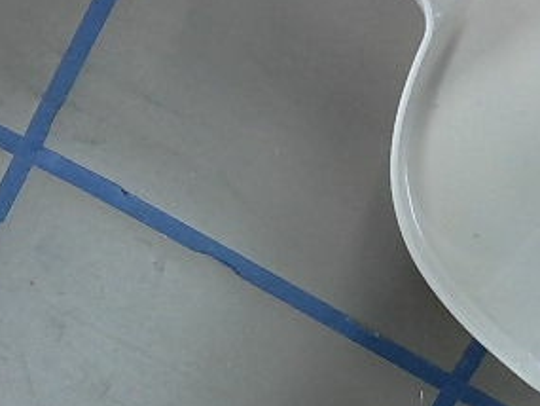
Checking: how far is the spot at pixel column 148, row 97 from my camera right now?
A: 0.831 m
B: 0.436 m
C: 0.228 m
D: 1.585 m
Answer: B
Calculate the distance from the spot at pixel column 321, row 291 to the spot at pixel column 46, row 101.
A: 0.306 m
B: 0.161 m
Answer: B
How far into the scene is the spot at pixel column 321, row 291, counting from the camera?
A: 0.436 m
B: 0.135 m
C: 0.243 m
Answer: A
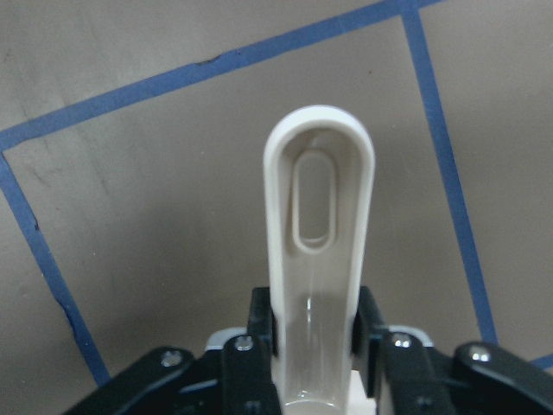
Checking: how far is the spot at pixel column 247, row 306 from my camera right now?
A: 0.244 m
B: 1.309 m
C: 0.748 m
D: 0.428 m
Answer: A
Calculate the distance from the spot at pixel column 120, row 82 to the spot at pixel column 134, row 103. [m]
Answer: 0.013 m.
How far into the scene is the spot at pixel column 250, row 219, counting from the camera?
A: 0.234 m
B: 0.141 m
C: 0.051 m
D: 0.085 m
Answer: A
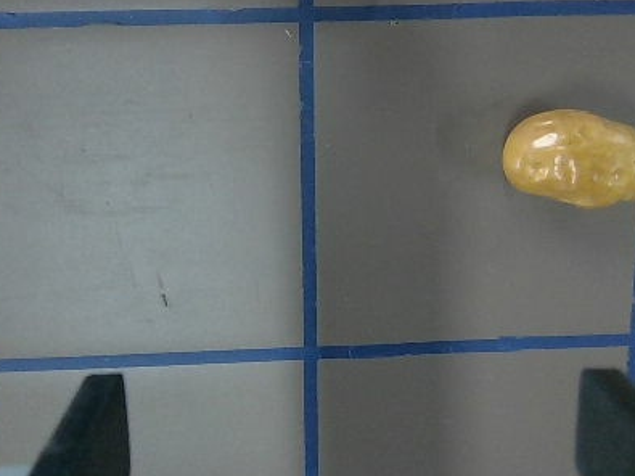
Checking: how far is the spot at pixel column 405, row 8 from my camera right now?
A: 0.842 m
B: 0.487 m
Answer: B
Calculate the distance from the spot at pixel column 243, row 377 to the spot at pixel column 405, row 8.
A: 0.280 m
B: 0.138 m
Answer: A
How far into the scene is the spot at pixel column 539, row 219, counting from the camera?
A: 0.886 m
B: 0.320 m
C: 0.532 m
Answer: C
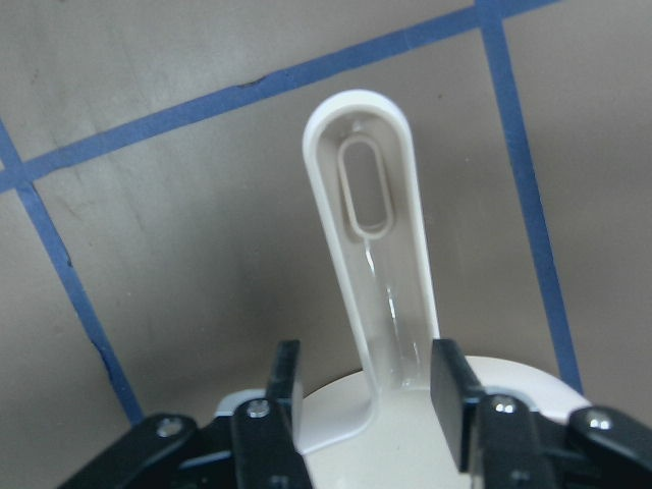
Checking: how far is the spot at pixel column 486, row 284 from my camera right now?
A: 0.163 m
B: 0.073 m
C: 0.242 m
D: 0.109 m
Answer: C
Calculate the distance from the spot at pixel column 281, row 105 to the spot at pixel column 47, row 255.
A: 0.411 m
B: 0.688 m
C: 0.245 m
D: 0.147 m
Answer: D
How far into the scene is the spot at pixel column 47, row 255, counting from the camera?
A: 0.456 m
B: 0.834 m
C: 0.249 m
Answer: C
